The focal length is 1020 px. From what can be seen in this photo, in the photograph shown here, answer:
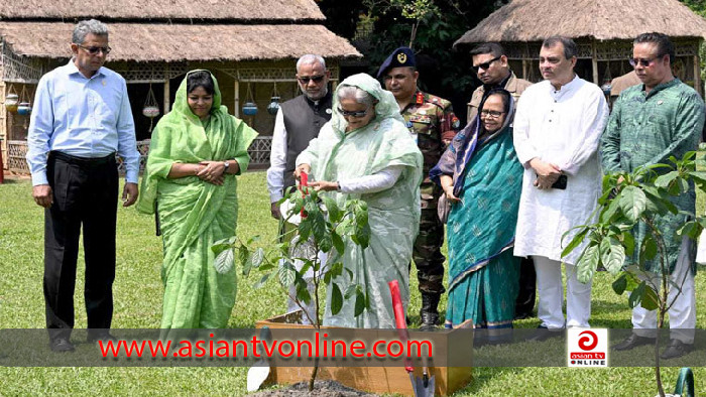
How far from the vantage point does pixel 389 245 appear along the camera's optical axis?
5.56 meters

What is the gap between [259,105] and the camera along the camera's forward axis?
78.0 ft

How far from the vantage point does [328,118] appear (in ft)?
22.2

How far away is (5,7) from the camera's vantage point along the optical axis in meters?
20.0

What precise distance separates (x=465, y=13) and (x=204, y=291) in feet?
66.5

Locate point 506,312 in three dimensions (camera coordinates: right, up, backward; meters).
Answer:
(0.98, -0.73, -6.54)

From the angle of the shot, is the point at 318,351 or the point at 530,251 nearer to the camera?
the point at 318,351

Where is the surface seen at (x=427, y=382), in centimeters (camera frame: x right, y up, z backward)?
(36, -89, -496)

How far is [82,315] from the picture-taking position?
7.59 m

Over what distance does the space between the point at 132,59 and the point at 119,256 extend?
33.0 ft

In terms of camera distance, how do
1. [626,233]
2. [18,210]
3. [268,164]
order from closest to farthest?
[626,233], [18,210], [268,164]

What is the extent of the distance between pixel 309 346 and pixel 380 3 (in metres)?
20.0

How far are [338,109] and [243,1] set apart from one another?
17936 millimetres

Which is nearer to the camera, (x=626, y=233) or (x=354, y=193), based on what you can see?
(x=626, y=233)

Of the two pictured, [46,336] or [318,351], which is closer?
[318,351]

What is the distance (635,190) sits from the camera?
4.20 meters

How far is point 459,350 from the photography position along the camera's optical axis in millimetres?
5402

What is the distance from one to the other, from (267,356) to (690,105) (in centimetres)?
297

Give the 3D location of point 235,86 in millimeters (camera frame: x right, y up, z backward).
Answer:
(-2559, 2449, -22281)

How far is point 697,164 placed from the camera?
14.4 ft

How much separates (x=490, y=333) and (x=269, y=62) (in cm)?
1661

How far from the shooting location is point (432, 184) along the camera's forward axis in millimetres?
7051

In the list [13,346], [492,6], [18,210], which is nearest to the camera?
[13,346]
